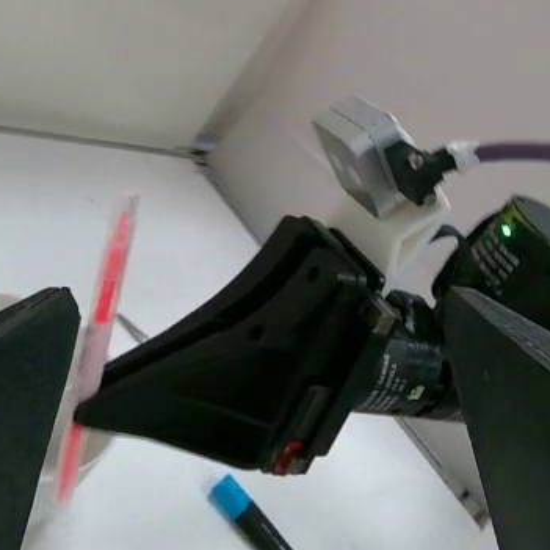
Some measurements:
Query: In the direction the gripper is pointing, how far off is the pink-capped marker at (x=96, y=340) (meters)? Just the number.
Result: 0.033
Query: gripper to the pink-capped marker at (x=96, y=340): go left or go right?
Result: left
